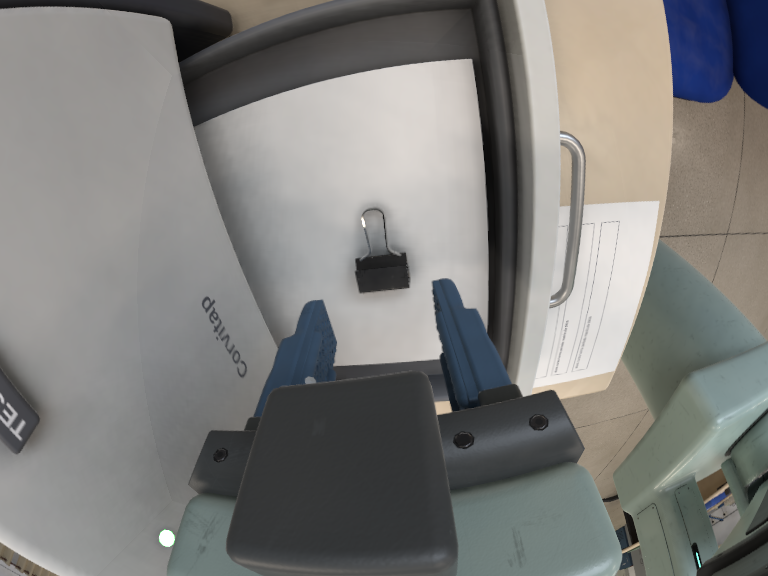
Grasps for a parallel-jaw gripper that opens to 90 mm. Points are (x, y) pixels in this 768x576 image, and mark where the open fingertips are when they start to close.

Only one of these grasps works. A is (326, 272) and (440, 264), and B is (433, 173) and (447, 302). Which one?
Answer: A

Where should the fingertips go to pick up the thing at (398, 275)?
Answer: [[327, 263], [437, 254]]

